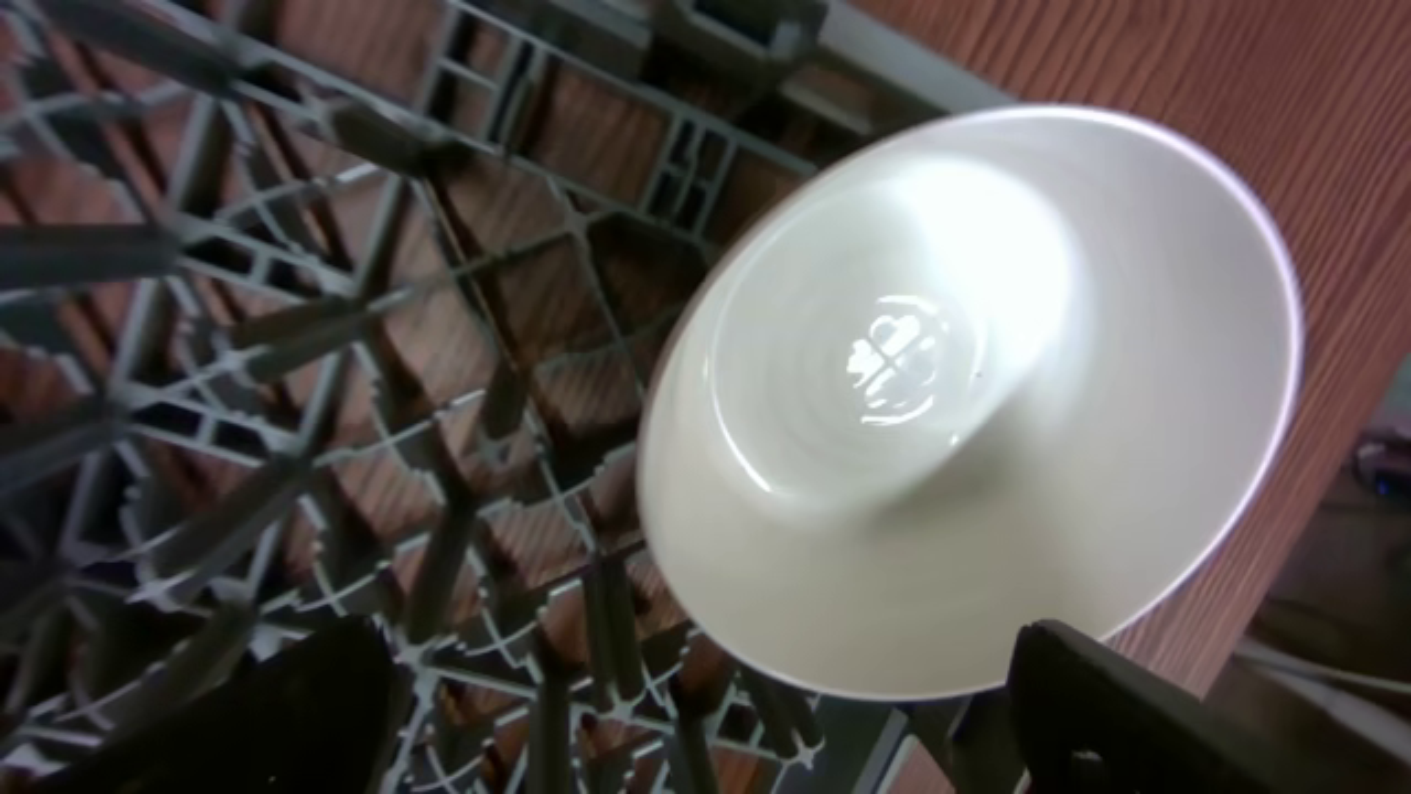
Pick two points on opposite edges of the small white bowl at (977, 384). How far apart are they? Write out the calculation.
Real span ≈ 12.1 cm
Opposite edges: (648, 541), (1286, 260)
Apparent span = √((1286 - 648)² + (541 - 260)²) = 697 px
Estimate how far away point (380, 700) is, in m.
0.093
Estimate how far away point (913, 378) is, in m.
0.176
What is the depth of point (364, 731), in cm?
8.9
